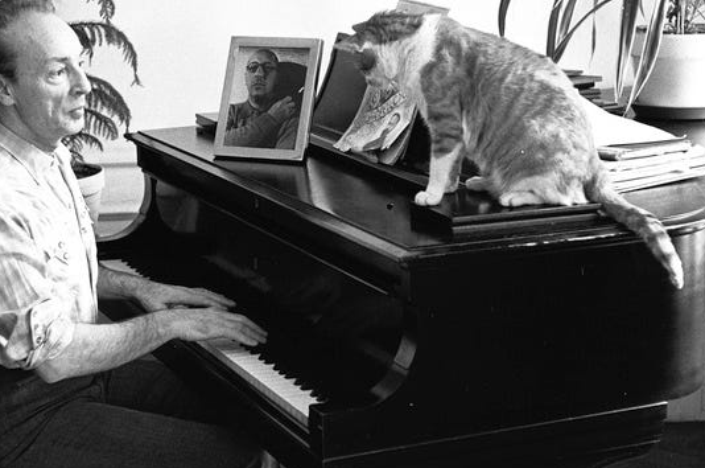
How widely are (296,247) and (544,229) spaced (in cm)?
49

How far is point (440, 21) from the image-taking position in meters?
2.20

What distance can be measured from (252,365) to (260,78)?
0.73m

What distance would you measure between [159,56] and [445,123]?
185 cm

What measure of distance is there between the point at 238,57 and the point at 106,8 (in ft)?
2.88

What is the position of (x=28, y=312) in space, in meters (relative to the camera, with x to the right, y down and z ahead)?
(-0.57, 0.14, 2.18)

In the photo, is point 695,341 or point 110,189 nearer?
point 695,341

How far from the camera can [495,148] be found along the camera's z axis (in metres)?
2.16

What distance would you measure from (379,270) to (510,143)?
1.05 ft

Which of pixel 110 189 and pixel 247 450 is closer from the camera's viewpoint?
pixel 247 450

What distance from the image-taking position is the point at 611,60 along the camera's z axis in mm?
3857

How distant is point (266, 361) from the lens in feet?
7.54

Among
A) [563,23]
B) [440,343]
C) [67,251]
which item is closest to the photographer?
[440,343]

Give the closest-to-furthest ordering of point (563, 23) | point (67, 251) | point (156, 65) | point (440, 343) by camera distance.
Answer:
point (440, 343)
point (67, 251)
point (563, 23)
point (156, 65)

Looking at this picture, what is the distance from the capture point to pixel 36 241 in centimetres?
224

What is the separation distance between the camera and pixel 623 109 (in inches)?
116

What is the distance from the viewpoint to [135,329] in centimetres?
231

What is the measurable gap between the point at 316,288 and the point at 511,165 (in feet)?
1.44

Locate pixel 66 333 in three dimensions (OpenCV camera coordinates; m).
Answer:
(-0.52, 0.18, 2.23)

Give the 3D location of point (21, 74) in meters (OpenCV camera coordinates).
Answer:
(-0.62, -0.30, 2.31)

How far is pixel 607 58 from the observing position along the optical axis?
388 cm

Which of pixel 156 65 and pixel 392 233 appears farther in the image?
pixel 156 65

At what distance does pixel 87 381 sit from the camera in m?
2.40
